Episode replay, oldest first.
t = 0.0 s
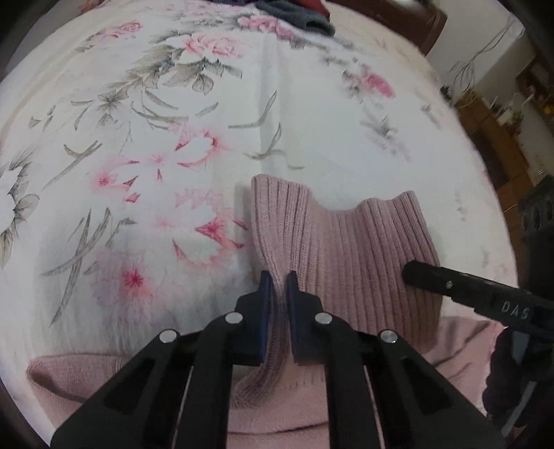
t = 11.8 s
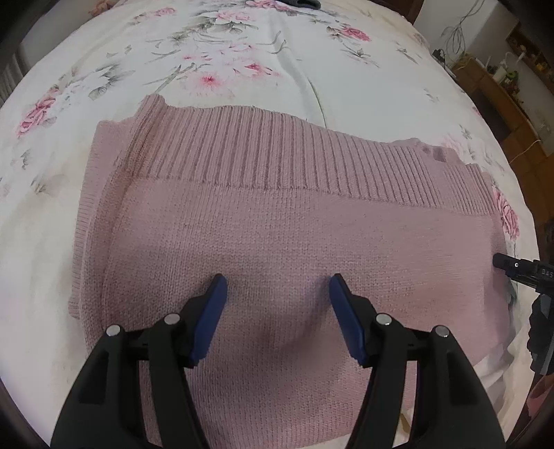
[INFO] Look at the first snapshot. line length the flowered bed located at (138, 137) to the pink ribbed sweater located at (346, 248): 19cm.
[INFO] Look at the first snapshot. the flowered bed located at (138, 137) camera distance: 14cm.
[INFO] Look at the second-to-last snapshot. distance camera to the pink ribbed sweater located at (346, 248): 16cm.
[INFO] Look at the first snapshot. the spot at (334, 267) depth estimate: 15cm.
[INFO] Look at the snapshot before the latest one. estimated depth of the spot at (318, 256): 15cm.
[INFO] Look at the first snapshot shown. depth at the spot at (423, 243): 14cm.
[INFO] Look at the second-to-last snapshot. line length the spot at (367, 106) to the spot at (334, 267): 28cm.
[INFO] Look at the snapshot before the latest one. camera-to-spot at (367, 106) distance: 28cm.
